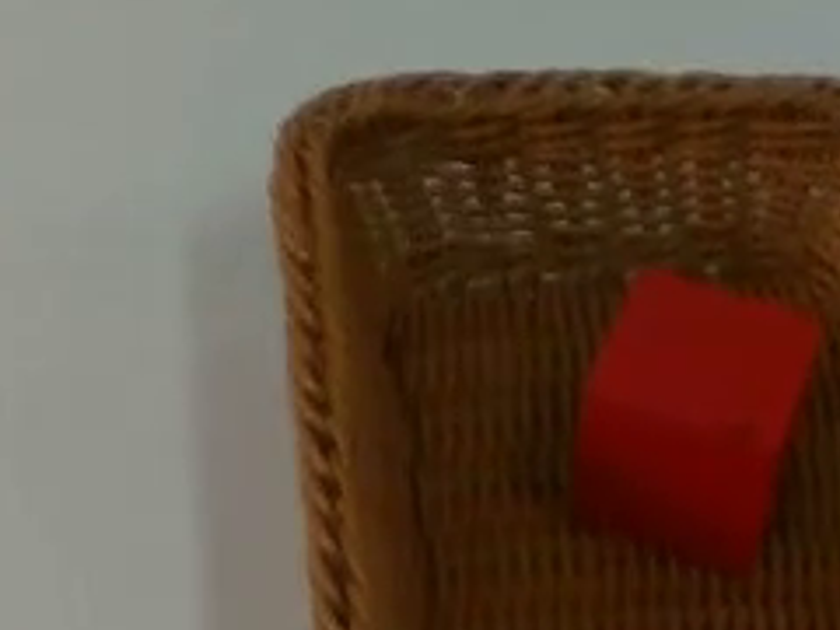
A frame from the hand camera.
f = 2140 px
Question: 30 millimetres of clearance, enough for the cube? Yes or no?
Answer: no

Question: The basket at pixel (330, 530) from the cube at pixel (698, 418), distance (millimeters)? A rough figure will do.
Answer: 91 millimetres

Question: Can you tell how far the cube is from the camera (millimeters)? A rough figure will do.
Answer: 503 millimetres

